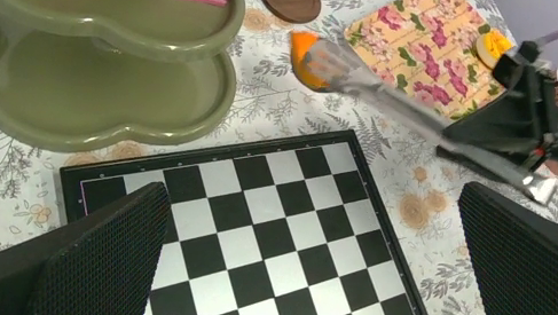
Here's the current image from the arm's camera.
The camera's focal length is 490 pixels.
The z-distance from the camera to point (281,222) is 0.50 m.
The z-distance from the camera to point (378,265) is 0.52 m.
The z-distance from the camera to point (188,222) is 0.46 m.
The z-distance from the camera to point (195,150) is 0.50 m.
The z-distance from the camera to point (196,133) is 0.51 m.
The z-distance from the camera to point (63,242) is 0.10 m.
